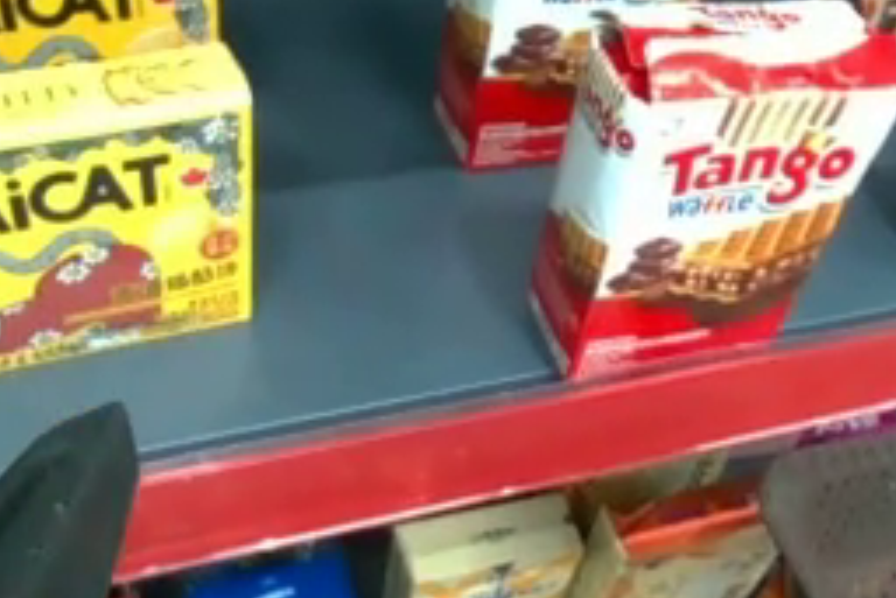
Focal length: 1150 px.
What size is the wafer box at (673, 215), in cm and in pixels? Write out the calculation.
Physical size: about 15.0 cm
Edge pixels: (588, 373), (789, 4)
Apparent size = sqrt((789 - 588)^2 + (373 - 4)^2) = 420 px
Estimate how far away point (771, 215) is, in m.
0.416
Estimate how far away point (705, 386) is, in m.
0.484
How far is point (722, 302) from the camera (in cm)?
45.0
